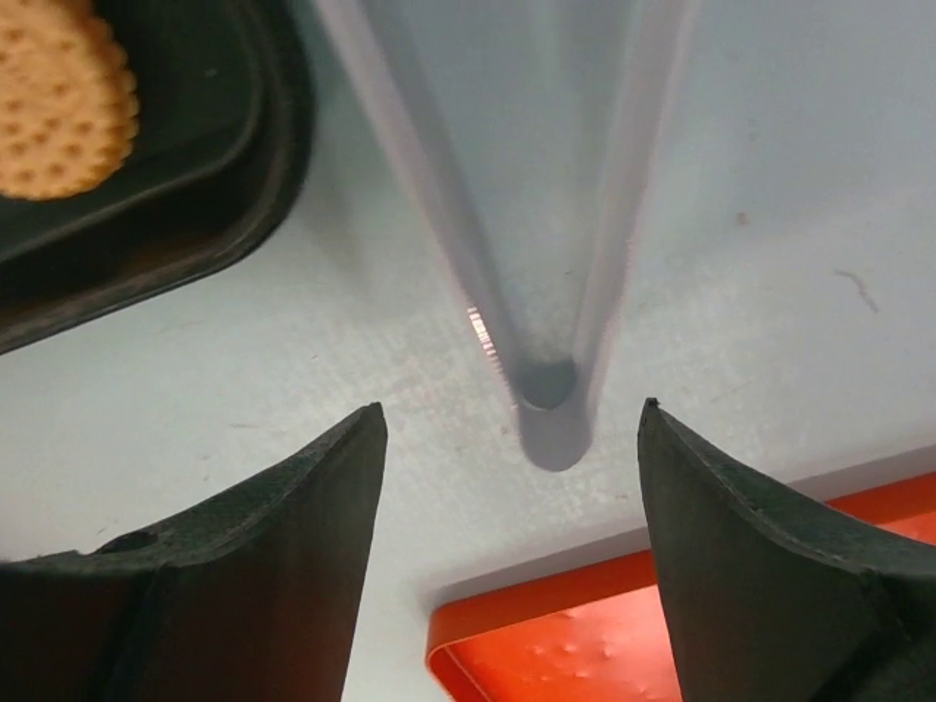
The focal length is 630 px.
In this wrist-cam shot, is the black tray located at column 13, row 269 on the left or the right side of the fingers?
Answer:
Going by the photo, left.
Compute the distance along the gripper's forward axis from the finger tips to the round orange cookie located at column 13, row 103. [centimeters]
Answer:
The round orange cookie located at column 13, row 103: 3.5 centimeters.
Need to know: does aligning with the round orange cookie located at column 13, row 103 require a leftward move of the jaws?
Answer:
yes
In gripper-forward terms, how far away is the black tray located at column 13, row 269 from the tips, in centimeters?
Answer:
2.9 centimeters.
